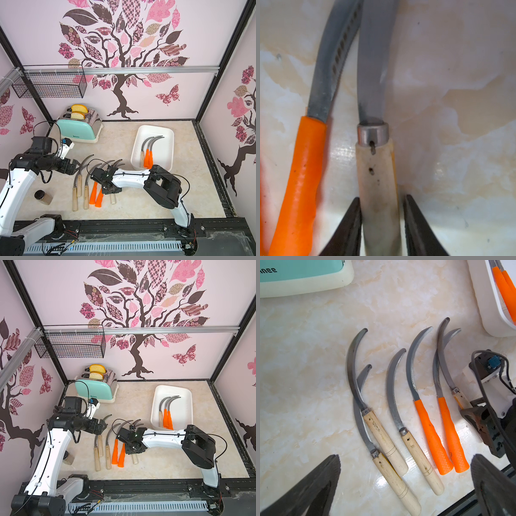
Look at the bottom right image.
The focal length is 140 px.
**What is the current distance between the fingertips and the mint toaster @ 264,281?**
approximately 35.2 cm

